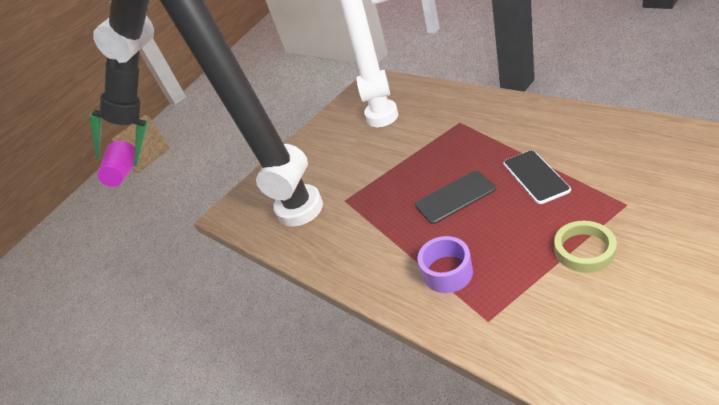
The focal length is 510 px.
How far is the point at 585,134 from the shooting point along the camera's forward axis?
1.12 meters

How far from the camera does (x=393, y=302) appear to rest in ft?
3.07

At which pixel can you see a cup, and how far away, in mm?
(116,163), 1227 mm

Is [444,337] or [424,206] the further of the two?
[424,206]

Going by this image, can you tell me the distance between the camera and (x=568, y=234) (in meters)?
0.93

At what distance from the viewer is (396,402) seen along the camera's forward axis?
1.70 m

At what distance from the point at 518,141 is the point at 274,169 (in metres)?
0.55

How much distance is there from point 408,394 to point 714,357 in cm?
111.8

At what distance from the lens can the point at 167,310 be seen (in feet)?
7.48

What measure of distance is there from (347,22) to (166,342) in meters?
1.58

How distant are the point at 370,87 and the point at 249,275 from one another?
4.262 feet

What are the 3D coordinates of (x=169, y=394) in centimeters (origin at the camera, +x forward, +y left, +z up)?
(195.7, 72.2, -72.8)

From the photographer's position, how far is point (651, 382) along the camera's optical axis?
0.72 metres

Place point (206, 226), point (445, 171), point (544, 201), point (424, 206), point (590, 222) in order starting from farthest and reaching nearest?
point (206, 226), point (445, 171), point (424, 206), point (544, 201), point (590, 222)

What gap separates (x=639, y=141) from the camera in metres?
1.06

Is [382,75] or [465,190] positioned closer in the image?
[465,190]

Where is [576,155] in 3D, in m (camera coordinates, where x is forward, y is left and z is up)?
(1.083, -0.457, 0.099)

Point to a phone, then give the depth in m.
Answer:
(454, 197), 1.077 m

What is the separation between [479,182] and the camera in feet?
3.58
